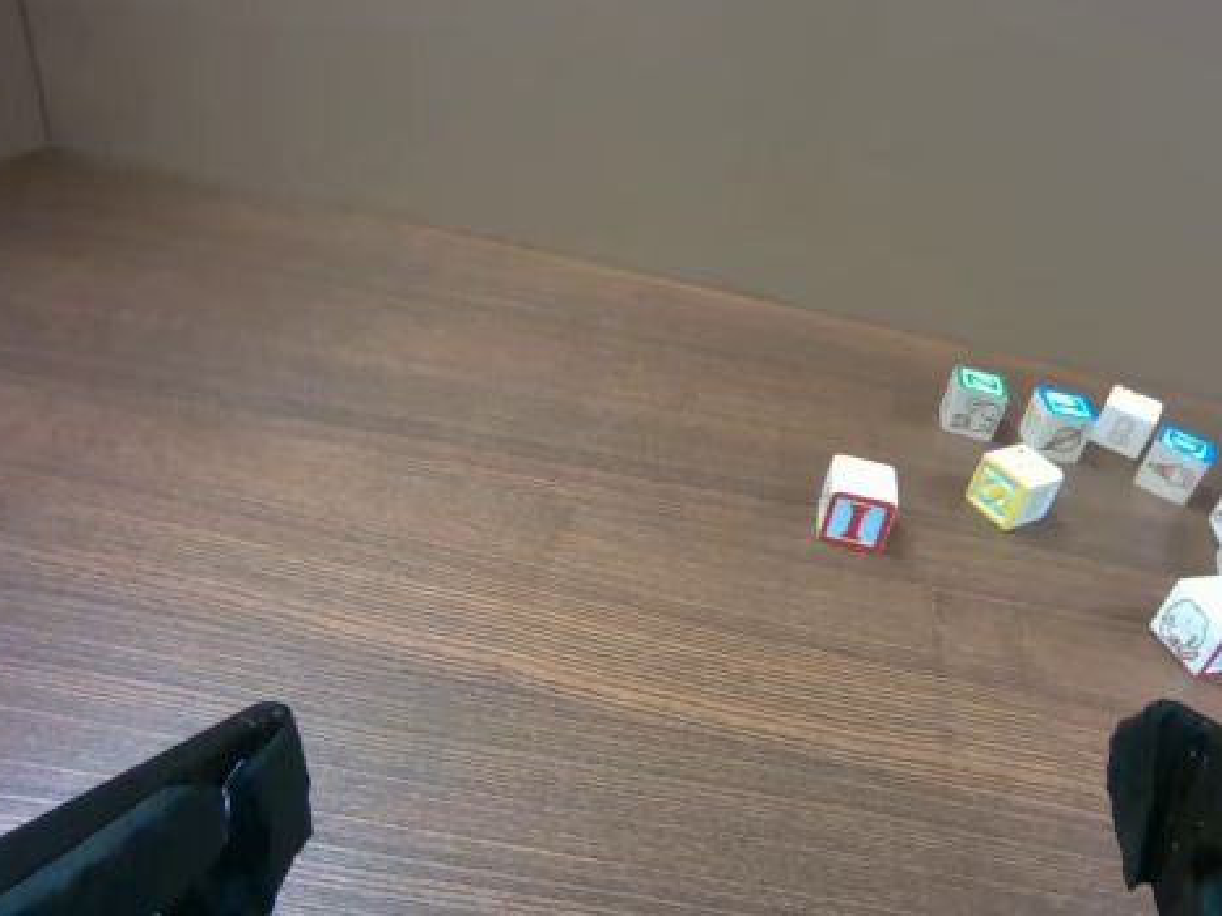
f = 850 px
### Jaw opening for the baseball cube at pixel (1011, 493)? (in cm) No need to be exact.
About 4 centimetres

### For this image, determine the depth of the tree cube at pixel (1212, 626). (in cm) No need to be exact.
About 35 centimetres

### Looking at this photo, what's the depth of the baseball cube at pixel (1011, 493)? (in cm) No need to be exact.
About 42 centimetres

